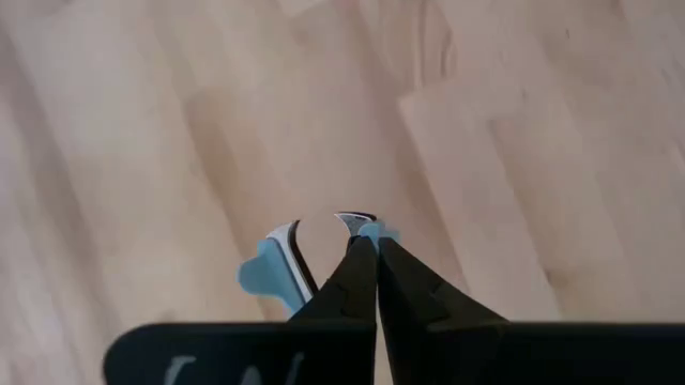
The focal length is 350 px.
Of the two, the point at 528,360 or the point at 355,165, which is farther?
the point at 355,165

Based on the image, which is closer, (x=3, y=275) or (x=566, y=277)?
(x=566, y=277)

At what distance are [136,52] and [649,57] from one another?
13.09 inches

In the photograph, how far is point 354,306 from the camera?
0.064 meters

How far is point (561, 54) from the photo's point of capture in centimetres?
20.5

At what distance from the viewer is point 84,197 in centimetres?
26.5

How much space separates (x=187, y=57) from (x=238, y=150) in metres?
0.076

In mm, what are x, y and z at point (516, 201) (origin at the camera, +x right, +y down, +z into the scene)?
(106, 4, 213)

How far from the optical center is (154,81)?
0.819 ft

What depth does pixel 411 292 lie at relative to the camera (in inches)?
2.78

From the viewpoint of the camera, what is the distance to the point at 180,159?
250mm

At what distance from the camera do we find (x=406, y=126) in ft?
0.729

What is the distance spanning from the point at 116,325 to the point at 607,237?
34.9 cm

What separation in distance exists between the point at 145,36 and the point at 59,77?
0.079 m

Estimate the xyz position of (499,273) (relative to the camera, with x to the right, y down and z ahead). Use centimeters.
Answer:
(9.7, 4.9, 21.8)

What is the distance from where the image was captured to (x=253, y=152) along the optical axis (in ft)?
0.787

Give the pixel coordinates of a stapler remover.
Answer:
(279, 266)

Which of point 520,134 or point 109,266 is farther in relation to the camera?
point 109,266
